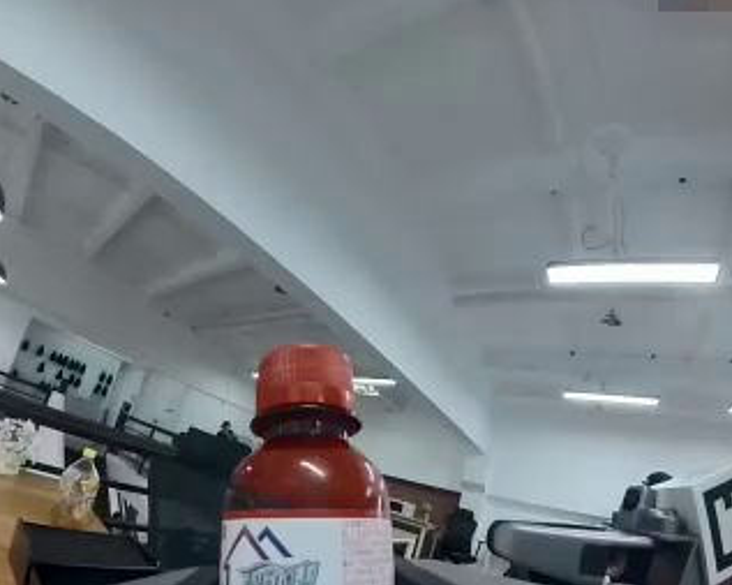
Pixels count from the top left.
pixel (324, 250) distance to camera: 2424 millimeters
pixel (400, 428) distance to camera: 6158 millimeters
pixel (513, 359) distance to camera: 5085 millimeters
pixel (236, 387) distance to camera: 7200 millimeters
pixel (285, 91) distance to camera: 2410 millimeters
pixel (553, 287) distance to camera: 3733 millimeters
